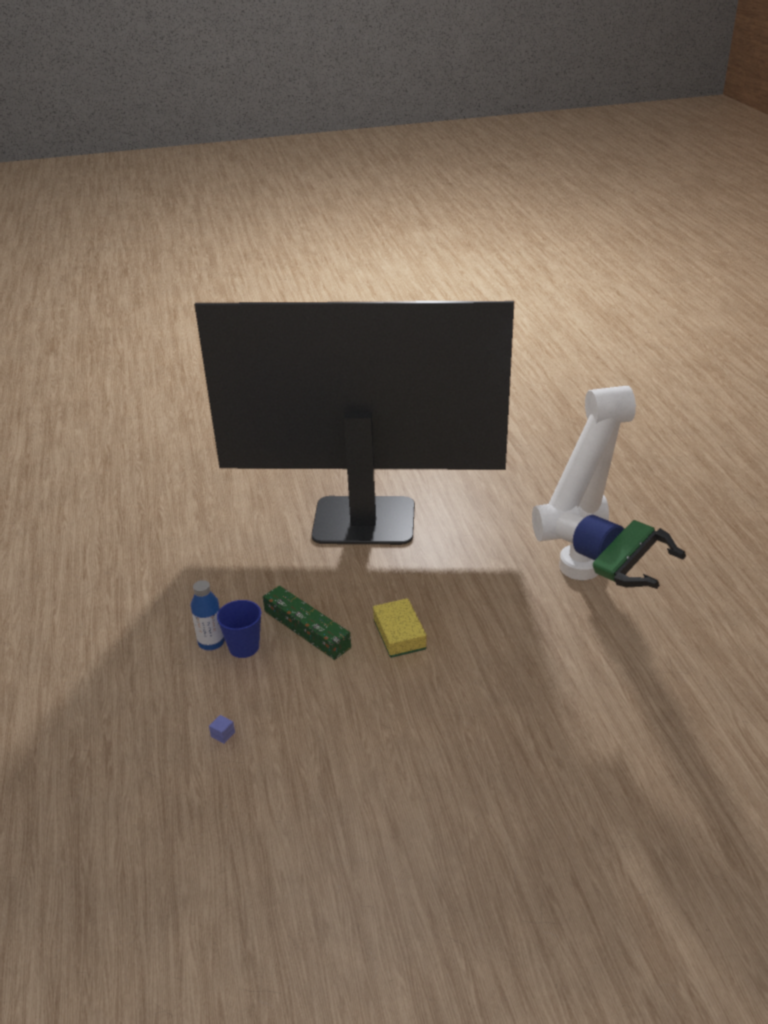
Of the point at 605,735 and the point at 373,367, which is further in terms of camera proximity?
the point at 373,367

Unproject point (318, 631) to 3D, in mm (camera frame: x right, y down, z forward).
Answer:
(-121, 221, 1813)

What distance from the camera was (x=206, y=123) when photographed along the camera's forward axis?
15.019 ft

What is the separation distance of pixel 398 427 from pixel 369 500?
0.587 feet

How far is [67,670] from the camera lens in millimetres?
1809

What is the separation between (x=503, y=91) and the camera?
4810mm

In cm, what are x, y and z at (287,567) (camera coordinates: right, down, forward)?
(-20.0, 11.5, 203.4)

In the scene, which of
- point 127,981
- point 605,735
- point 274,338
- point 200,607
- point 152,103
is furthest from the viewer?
point 152,103

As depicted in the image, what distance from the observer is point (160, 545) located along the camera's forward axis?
6.915ft

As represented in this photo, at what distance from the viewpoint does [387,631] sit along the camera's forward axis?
71.35 inches

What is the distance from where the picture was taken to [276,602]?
1.882 meters

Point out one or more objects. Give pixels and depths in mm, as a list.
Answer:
- monitor (359, 396): 1968 mm
- bottle (206, 617): 1792 mm

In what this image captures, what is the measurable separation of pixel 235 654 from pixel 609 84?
13.666 feet

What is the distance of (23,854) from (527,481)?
1312 millimetres

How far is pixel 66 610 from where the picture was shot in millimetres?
1945

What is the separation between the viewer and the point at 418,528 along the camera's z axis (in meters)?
2.130

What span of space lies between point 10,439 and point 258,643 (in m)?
1.061

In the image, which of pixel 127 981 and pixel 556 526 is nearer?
pixel 127 981
